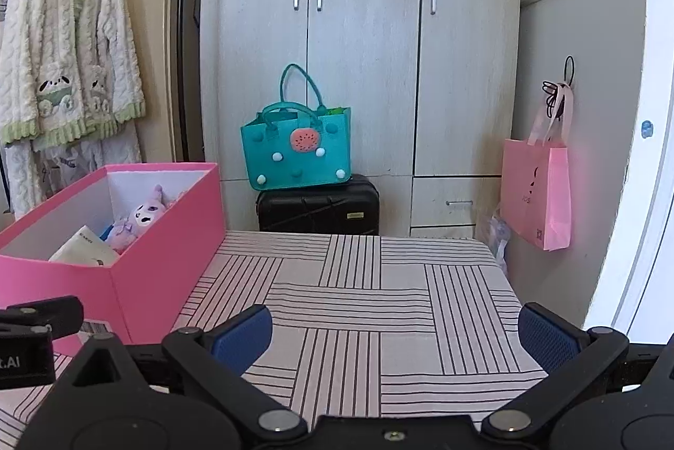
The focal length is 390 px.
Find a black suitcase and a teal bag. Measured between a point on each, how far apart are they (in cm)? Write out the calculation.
Black suitcase: at (317, 210), depth ≈ 107.5 cm
Teal bag: at (297, 147), depth ≈ 102.6 cm
Difference across the image ≈ 17.8 cm
Depth difference = 107.5 − 102.6 = 4.9 cm
Distance = √(difference across the image² + depth difference²) = √(17.8² + 4.9²) = 18.5 cm
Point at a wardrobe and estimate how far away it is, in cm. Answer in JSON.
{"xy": [363, 14], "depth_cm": 108.7}
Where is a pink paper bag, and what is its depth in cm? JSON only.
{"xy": [544, 192], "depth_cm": 92.8}
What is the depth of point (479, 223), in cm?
142.8
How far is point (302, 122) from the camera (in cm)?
101.5
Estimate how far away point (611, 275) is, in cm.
79.5
